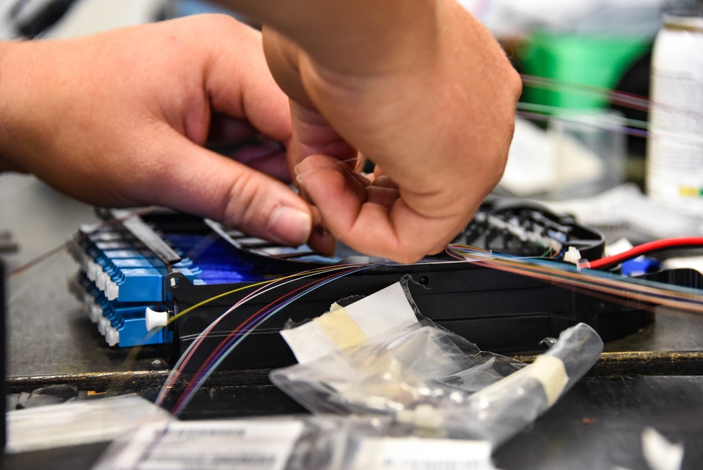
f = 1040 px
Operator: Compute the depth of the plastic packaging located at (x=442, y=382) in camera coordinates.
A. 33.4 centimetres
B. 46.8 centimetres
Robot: B
